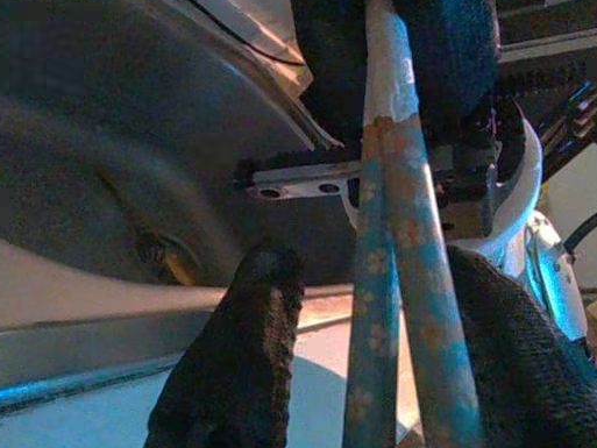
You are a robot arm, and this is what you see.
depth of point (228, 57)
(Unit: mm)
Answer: 580 mm
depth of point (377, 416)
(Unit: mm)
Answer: 63 mm
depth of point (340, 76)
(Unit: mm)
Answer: 100 mm
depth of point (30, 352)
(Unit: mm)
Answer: 131 mm
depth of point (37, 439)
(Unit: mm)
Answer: 122 mm
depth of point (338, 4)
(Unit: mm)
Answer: 84 mm
